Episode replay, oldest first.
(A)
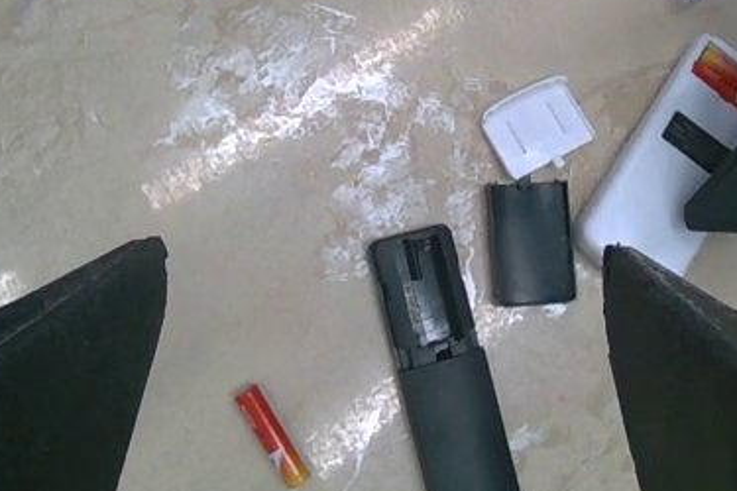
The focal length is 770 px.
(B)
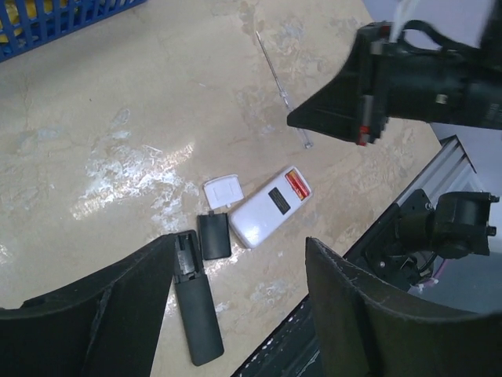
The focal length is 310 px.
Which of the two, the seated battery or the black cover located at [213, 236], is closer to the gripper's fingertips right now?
the black cover

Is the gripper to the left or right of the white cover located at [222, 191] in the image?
right

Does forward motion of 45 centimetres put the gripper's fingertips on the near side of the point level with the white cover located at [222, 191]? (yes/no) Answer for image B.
no

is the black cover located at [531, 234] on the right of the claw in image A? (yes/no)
yes

